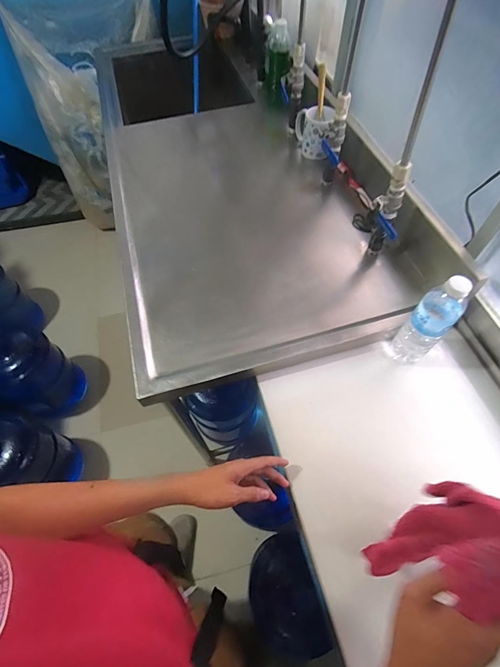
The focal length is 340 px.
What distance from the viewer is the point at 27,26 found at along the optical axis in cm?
134.6

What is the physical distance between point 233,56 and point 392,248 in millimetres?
1313

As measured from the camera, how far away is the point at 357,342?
0.68 meters

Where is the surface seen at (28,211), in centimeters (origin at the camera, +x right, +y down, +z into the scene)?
(-146.1, -80.5, 222.5)

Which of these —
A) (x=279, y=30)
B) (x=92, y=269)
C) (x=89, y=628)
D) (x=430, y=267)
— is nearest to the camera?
(x=89, y=628)

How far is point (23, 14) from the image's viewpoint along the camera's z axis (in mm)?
1318

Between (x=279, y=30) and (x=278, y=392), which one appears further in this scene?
(x=279, y=30)

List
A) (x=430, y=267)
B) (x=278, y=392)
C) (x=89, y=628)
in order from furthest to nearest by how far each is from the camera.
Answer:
(x=430, y=267) > (x=278, y=392) > (x=89, y=628)

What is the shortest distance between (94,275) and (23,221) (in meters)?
0.71

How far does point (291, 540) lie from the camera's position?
91.5cm

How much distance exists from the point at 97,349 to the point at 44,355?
0.39m

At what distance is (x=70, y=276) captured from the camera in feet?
6.33

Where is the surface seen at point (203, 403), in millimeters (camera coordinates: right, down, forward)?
(-160, 237, 1152)

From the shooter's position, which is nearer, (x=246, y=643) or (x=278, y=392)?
(x=278, y=392)

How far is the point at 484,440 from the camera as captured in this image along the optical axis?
58.1 centimetres

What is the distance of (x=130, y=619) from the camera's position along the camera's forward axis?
1.073ft

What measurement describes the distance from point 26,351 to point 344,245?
1.18 m

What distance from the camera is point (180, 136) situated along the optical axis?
1041mm

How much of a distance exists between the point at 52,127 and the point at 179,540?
5.925ft

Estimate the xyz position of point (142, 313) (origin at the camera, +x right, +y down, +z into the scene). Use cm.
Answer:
(-21.2, -3.9, 66.4)

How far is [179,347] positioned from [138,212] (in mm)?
436

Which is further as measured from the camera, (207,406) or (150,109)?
(150,109)

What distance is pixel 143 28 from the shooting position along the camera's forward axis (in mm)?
1490
